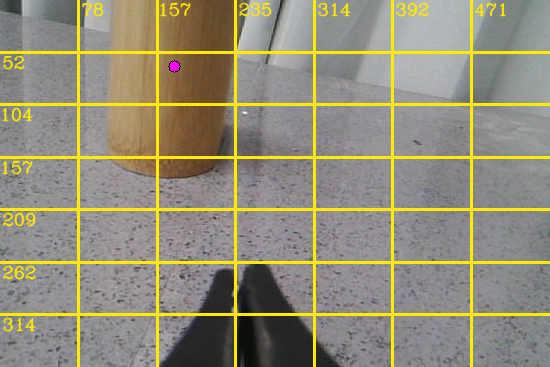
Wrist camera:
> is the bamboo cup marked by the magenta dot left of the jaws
Yes
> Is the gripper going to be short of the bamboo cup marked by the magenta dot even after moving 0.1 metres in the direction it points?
Yes
